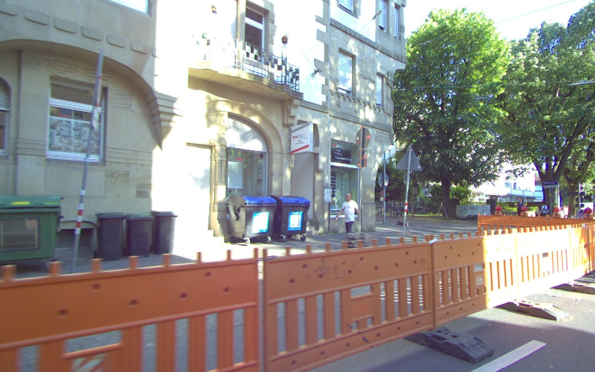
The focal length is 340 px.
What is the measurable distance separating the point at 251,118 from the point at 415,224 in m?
12.9

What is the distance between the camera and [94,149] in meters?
8.45

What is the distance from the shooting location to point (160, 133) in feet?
29.5

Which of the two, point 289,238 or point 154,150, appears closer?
point 154,150

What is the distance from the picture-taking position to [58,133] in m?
8.00

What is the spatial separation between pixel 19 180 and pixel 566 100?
30661mm

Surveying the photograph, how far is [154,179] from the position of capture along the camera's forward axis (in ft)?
30.0

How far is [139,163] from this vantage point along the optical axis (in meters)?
8.87

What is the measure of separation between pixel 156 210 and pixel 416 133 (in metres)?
20.8

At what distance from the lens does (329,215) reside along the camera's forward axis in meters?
14.3

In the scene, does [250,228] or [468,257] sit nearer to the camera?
[468,257]

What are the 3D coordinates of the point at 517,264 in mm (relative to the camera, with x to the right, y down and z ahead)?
(3329, 1141, 5254)

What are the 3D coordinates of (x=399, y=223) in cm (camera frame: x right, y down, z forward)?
(600, 211, 2034)

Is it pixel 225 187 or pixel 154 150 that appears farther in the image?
pixel 225 187

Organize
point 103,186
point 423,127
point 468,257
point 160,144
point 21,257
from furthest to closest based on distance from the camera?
point 423,127 → point 160,144 → point 103,186 → point 21,257 → point 468,257

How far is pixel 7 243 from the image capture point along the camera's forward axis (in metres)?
6.03

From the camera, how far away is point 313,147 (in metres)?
13.4

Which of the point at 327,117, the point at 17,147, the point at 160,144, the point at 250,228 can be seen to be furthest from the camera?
the point at 327,117

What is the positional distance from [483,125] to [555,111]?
18.2 ft

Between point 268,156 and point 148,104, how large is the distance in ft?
15.1

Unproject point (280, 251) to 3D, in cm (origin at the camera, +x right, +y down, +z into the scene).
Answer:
(-47, 167, 897)

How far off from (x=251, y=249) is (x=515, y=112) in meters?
28.2

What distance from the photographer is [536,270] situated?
18.4 ft
